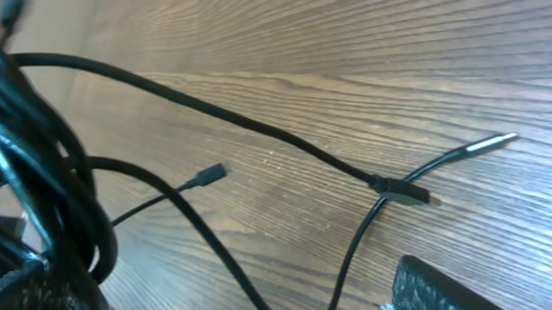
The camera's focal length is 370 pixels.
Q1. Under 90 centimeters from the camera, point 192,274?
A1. Yes.

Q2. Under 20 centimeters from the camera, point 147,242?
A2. No.

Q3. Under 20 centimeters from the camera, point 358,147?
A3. No.

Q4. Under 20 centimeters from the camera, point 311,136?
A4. No.

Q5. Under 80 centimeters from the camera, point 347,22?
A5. Yes.

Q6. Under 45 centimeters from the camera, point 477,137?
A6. Yes.

